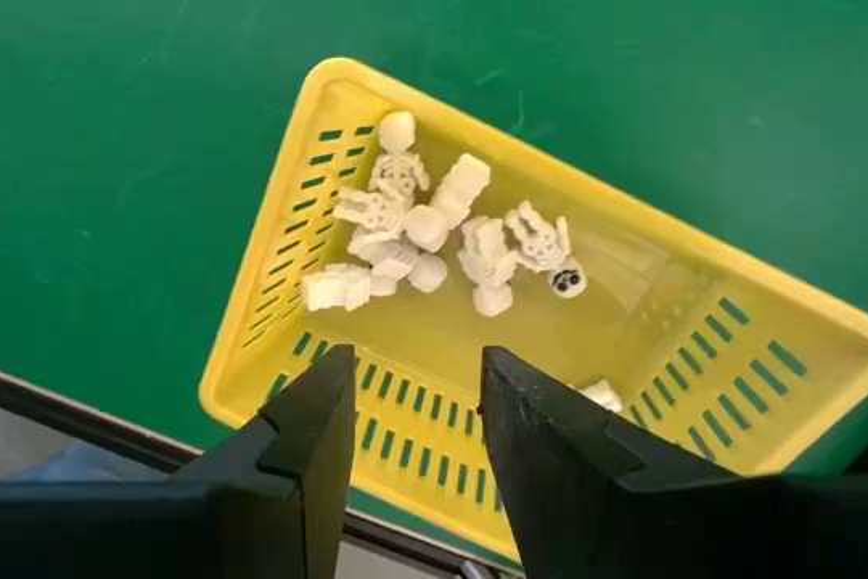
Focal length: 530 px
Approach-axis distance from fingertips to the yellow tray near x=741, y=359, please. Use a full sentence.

The approach-axis offset between the TCP and the yellow tray is 41mm.

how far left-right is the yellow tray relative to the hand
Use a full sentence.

Centering the tool tip on the yellow tray calls for a sideways translation of 97mm to the right.

